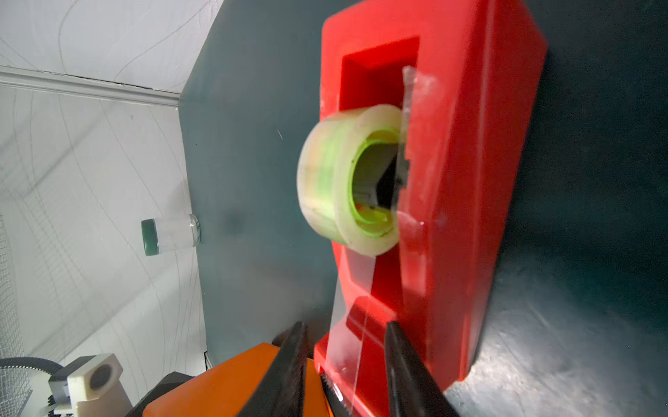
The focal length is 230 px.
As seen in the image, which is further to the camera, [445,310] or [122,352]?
[122,352]

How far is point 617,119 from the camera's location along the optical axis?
80 mm

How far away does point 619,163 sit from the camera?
0.081m

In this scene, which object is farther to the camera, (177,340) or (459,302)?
(177,340)

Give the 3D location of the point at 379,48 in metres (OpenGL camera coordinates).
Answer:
(0.011, 0.045, -0.073)

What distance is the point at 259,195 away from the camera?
312 millimetres

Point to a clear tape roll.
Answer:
[347, 181]

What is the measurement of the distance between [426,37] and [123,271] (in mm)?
846

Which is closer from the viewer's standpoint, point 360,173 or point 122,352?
point 360,173

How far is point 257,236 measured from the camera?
0.330 meters

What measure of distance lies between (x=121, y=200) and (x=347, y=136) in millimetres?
800

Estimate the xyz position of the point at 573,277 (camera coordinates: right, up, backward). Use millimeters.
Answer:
(91, -29, -93)

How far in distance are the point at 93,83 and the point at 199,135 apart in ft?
0.966

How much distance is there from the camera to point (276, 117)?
0.260 meters

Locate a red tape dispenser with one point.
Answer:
(470, 181)

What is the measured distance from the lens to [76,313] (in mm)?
558

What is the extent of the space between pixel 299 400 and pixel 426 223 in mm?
69

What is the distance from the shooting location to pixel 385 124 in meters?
0.074

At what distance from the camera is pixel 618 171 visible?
0.081 meters
